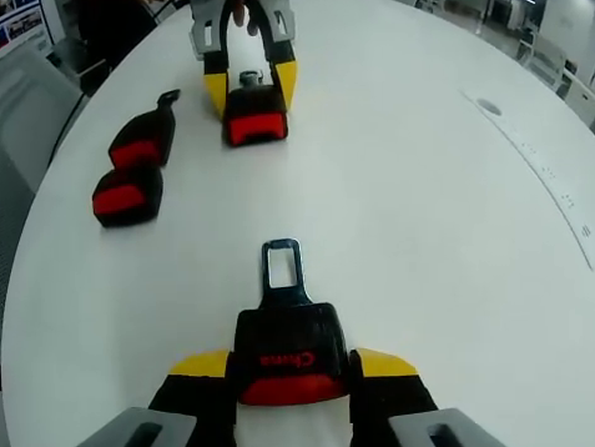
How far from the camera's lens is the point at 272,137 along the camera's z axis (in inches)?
8.15

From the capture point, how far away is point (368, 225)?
0.17 meters

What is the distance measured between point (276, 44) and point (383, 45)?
0.32 meters

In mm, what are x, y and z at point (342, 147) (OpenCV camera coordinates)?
(37, -62, 208)

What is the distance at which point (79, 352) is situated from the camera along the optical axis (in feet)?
0.36

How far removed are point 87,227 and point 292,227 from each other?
0.17 m

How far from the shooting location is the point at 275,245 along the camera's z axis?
0.500 ft

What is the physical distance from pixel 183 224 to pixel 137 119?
0.13m

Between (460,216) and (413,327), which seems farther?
(460,216)

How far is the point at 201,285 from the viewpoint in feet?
0.46

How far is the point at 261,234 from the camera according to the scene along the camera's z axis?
161 mm

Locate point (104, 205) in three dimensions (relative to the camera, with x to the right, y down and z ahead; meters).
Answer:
(-0.134, -0.015, 0.148)

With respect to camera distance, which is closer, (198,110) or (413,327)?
(413,327)

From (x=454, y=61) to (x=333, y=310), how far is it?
22.53 inches

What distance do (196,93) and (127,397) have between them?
1.035 feet

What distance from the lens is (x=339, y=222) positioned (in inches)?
6.52

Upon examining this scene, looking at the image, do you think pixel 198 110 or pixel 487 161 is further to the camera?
pixel 198 110

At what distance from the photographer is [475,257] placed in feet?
0.49

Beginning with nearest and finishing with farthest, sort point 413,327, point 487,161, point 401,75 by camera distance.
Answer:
point 413,327 → point 487,161 → point 401,75

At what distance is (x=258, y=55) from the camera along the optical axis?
347 mm

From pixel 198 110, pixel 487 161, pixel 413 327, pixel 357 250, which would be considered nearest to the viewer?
pixel 413 327

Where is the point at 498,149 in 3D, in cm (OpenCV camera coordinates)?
(22.8, -8.7, 22.7)

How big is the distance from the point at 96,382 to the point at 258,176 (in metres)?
0.18
